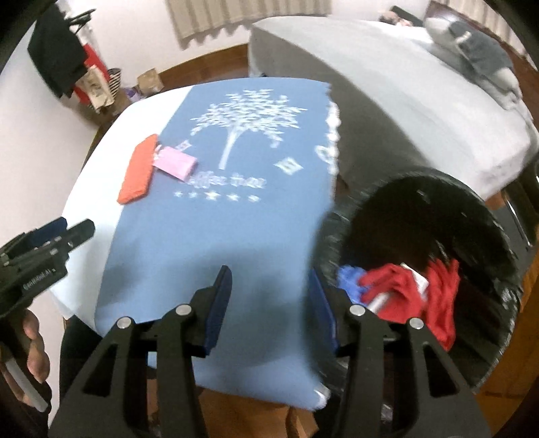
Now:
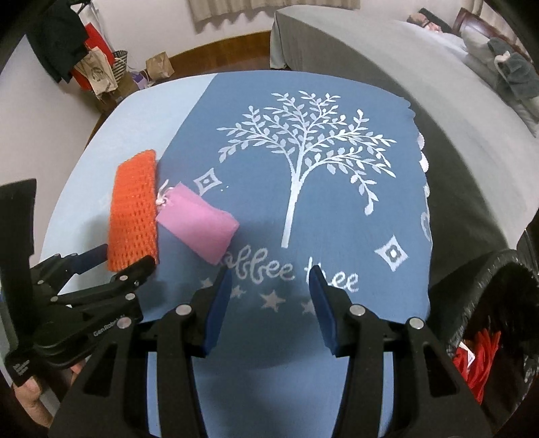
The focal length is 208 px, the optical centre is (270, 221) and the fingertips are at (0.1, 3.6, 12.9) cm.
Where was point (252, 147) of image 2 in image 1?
[210, 126]
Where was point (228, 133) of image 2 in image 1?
[197, 120]
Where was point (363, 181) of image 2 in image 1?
[274, 132]
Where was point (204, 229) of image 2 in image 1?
[179, 165]
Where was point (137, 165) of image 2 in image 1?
[146, 143]
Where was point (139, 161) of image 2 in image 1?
[147, 141]
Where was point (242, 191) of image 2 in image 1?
[202, 147]
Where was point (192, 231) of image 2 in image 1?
[172, 167]
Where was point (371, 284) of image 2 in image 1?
[273, 183]
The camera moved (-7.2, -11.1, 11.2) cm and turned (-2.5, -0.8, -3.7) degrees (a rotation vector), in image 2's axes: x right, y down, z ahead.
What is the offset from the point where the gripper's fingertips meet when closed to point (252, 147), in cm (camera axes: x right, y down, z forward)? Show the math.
Same point in image 1: (210, 126)
Lens distortion: too large to triangulate
Estimated depth: about 21.5 cm
Right of the camera: about -2.0 cm
Down from the camera: about -8.0 cm
Offset = (right, down, depth) - fingertips = (-2.0, -8.0, 21.5) - (0.1, 3.6, 12.9) = (-2.1, -11.6, 8.6) cm
Is that point where the fingertips would close? no
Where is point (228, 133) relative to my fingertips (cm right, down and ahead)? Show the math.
Same point in image 1: (197, 120)
Lens distortion: too large to triangulate
Estimated depth: about 22.8 cm
Right of the camera: about -5.0 cm
Down from the camera: about -10.5 cm
Offset = (right, down, depth) - fingertips = (-5.0, -10.5, 22.8) - (0.1, 3.6, 12.9) = (-5.1, -14.1, 9.9) cm
Is that point where the fingertips would close? no
